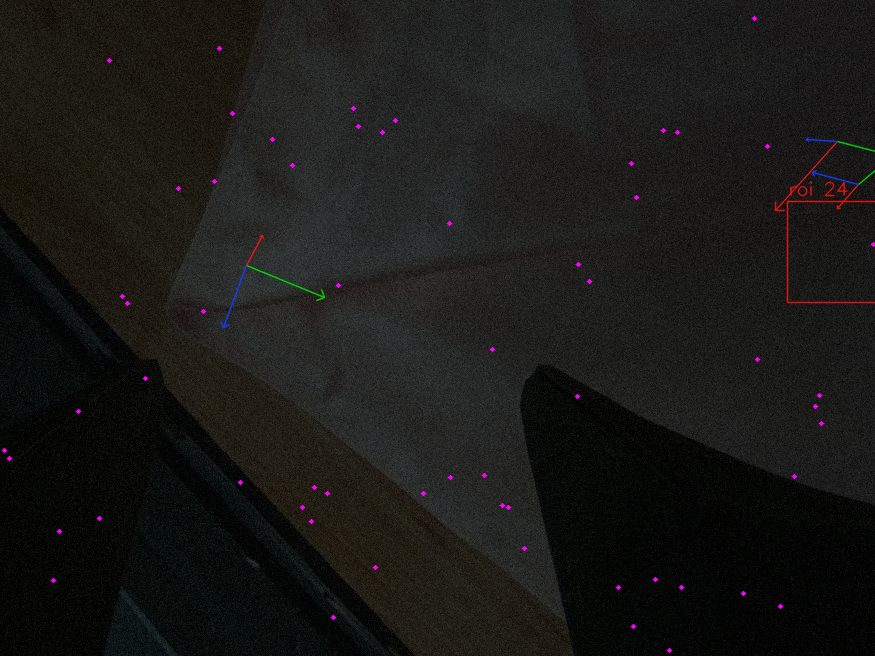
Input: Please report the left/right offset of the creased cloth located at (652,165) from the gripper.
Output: Right by 76 mm.
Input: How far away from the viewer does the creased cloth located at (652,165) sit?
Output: Roughly 161 mm.
